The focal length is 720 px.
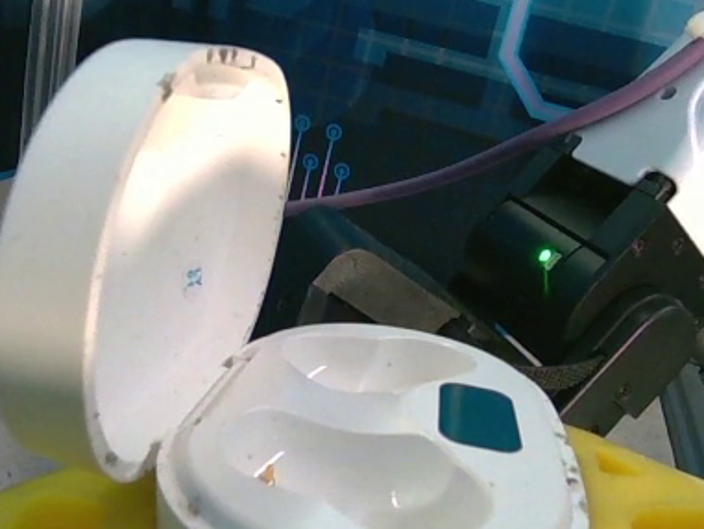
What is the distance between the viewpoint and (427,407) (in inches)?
2.84

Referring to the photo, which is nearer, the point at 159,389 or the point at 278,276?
the point at 159,389

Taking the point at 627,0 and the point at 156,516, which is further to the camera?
the point at 627,0

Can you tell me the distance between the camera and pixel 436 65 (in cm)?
71.6

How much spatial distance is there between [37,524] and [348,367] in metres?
0.034

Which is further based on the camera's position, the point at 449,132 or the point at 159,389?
the point at 449,132

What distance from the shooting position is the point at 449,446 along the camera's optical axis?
0.066 m

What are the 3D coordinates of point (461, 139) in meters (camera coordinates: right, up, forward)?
(0.112, 0.129, 0.733)

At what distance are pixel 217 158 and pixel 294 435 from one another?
0.032 m

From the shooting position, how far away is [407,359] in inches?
3.19

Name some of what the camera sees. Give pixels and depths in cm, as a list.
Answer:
- open charging case (364,479): 6.4 cm

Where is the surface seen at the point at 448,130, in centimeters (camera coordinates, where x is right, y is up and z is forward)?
(9.9, 13.8, 73.4)

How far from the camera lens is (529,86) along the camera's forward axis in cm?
69.9

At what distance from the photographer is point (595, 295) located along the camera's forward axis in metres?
0.224

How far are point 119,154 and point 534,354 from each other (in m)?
0.208

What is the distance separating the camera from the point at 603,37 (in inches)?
26.25

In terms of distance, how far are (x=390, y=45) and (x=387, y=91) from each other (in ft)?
0.155

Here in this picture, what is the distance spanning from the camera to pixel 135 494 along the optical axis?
0.070 m
